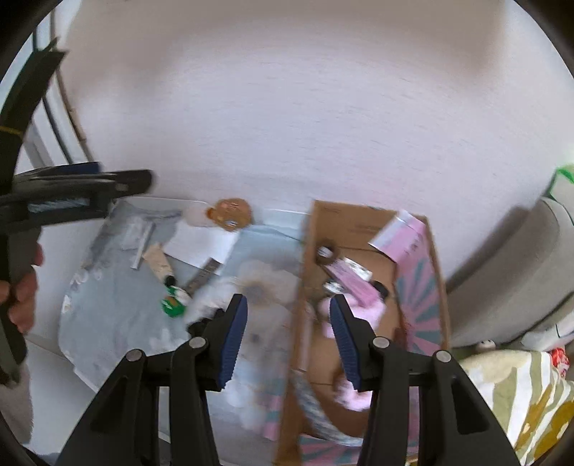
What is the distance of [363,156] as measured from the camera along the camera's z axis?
257 mm

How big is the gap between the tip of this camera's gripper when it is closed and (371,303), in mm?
150

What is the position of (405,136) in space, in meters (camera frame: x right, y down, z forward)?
(0.145, -0.131, 0.218)

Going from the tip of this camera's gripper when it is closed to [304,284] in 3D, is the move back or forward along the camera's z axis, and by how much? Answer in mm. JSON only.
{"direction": "forward", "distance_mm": 84}

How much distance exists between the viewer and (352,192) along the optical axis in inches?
12.08

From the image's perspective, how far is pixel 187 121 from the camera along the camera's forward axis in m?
0.255

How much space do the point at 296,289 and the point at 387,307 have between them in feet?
0.451

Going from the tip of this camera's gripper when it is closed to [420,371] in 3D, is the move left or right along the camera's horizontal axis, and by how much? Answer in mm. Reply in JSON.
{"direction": "right", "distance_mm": 49}

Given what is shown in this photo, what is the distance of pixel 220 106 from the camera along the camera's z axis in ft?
0.765

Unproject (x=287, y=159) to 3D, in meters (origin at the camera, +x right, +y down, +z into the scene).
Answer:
(0.001, -0.115, 0.286)

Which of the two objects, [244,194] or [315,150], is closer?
[315,150]

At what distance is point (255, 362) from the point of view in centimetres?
25.1

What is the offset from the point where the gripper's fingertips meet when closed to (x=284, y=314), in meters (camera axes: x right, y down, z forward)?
(-0.005, 0.062, 0.162)

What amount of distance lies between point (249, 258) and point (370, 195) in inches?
8.31

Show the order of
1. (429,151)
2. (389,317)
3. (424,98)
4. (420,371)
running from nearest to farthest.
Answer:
1. (420,371)
2. (424,98)
3. (429,151)
4. (389,317)

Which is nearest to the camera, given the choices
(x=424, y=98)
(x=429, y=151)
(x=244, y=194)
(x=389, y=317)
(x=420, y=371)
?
(x=420, y=371)

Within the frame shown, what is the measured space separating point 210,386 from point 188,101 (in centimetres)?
31.2

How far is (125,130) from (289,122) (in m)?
0.292

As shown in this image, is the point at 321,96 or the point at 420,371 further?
the point at 321,96

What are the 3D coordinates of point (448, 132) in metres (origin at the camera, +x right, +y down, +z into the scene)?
(0.201, -0.138, 0.191)

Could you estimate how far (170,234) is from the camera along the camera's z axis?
378 mm

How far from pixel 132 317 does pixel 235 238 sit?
228 mm

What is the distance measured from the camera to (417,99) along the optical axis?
0.175m

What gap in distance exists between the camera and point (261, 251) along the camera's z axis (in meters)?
0.356

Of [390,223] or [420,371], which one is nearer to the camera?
[420,371]

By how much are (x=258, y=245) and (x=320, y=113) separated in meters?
0.227

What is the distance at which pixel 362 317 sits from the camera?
23.6cm
